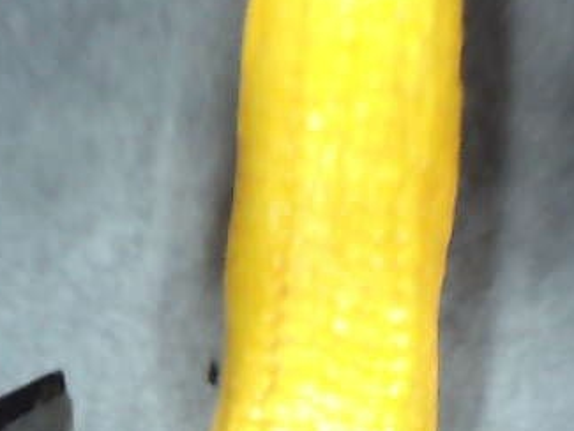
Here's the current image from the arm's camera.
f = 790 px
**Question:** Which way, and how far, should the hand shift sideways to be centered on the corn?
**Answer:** 0.3cm to the left.

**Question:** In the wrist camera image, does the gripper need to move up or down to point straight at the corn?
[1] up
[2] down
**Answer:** 1

